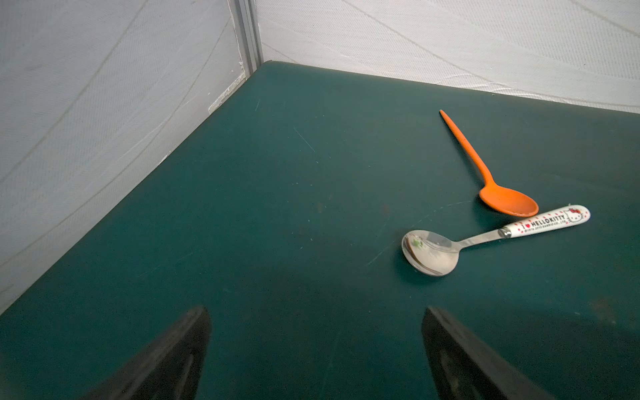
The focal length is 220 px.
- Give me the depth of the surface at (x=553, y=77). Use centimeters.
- Looks like 32.3 centimeters.
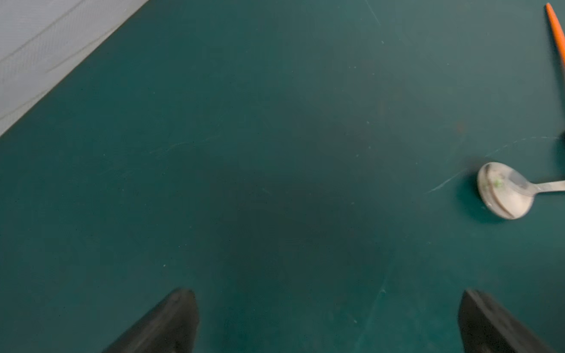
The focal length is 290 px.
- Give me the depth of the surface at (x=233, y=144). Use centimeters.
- Looks like 19.0 centimeters.
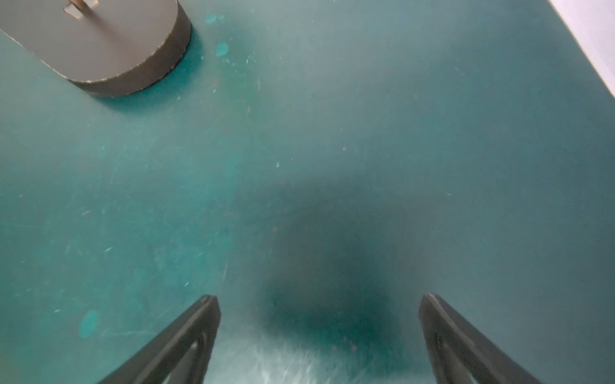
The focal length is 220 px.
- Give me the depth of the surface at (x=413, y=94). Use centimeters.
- Looks like 17.8 centimeters.
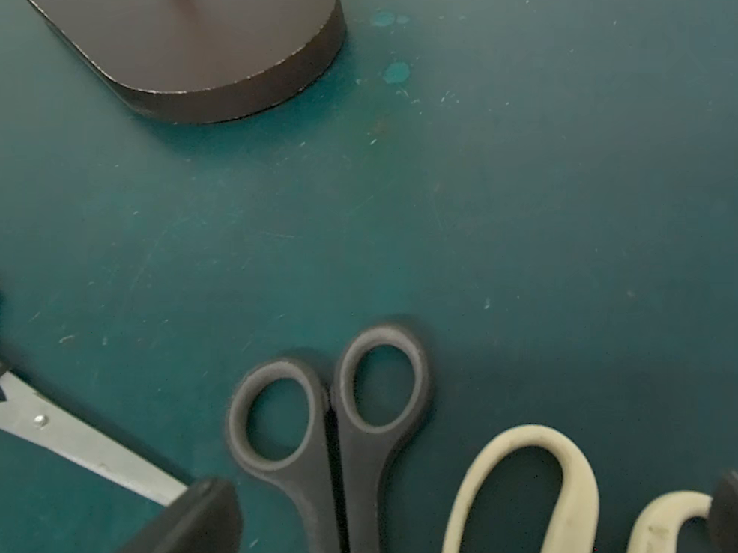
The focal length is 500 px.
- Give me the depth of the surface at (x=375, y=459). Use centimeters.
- Looks like 15.5 centimeters.
